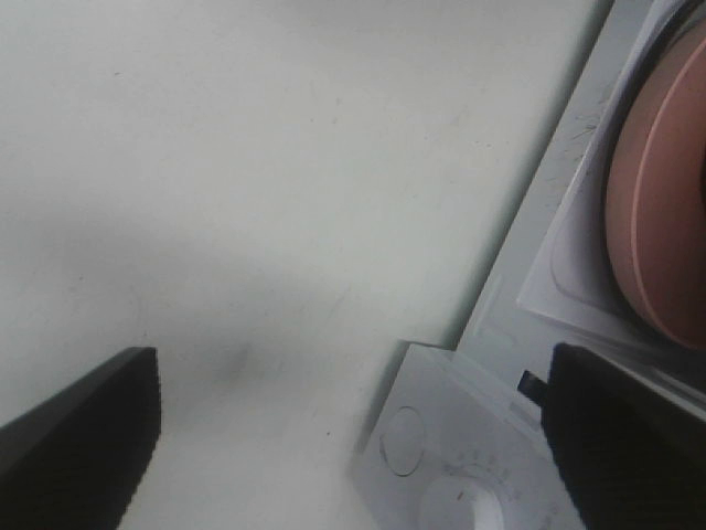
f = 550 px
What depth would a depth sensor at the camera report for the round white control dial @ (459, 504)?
0.248 meters

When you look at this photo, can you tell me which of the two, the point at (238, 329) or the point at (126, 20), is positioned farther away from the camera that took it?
the point at (238, 329)

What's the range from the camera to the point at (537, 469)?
0.240 meters

